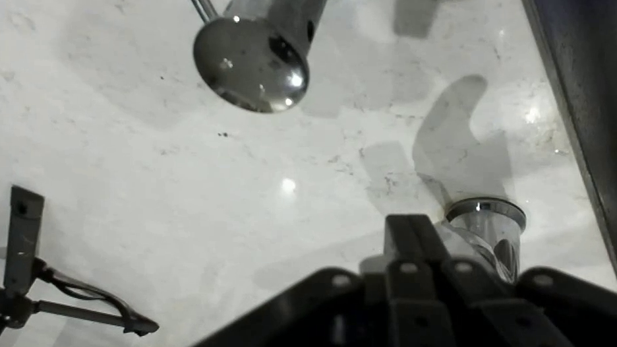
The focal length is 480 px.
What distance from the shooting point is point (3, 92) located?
331 mm

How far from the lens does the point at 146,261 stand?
0.502m

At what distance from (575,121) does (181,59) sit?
21.3cm

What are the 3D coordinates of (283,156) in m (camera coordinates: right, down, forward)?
(-0.016, -0.011, 0.313)

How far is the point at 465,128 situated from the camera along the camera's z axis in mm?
260

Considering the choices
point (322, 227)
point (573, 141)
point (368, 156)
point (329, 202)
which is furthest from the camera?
point (322, 227)

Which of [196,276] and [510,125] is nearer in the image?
[510,125]

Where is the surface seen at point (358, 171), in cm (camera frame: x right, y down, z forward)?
(3.2, -0.1, 30.7)

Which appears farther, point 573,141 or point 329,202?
point 329,202

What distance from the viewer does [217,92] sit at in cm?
16.4

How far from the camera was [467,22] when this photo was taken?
8.41 inches

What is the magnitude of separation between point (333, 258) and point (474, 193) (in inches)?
5.74

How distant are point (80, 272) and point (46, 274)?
0.045m

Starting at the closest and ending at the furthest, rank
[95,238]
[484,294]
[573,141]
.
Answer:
[484,294], [573,141], [95,238]

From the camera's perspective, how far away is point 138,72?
286 millimetres

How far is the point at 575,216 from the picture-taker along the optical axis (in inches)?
11.54

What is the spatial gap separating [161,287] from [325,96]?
0.378m

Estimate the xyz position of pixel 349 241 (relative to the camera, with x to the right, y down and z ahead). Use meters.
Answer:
(0.032, 0.053, 0.375)

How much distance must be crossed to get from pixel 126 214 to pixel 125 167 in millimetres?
73

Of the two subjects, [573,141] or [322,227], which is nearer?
[573,141]

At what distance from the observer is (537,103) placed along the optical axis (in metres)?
0.237

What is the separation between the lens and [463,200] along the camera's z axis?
0.306 m

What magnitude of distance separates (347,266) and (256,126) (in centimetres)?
16.7
